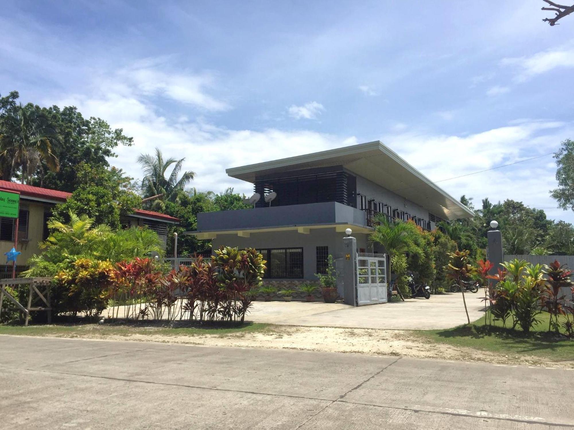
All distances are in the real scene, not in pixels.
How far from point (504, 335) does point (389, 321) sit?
3578mm

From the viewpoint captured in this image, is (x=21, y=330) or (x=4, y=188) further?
(x=4, y=188)

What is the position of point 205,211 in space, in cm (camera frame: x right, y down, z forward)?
(-684, -30, 3916)

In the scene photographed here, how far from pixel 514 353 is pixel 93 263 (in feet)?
39.8

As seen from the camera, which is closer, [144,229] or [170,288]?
[170,288]

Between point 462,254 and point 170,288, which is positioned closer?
point 462,254

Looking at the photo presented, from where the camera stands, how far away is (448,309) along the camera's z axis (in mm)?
16812

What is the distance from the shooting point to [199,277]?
42.8ft

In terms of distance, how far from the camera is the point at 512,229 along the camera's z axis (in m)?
49.6

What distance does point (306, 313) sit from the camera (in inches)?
617

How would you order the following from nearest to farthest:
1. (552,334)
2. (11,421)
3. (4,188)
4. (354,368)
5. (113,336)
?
1. (11,421)
2. (354,368)
3. (552,334)
4. (113,336)
5. (4,188)

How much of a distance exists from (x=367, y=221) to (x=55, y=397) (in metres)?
20.4

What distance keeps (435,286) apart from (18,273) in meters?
22.6

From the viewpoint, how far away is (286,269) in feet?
76.1

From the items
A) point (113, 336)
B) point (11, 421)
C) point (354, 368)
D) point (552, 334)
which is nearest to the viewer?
point (11, 421)

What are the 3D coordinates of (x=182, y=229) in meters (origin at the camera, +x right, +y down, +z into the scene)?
(-8.53, 1.16, 37.97)

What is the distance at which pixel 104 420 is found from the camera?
4703mm

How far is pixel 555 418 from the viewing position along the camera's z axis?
4.70 meters

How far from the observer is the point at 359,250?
2381 cm

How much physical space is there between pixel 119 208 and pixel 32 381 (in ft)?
69.3

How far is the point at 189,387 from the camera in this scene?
604 centimetres

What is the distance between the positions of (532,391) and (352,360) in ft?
9.83

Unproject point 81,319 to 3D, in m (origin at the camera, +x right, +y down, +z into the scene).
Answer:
(-6.70, 3.40, 15.14)
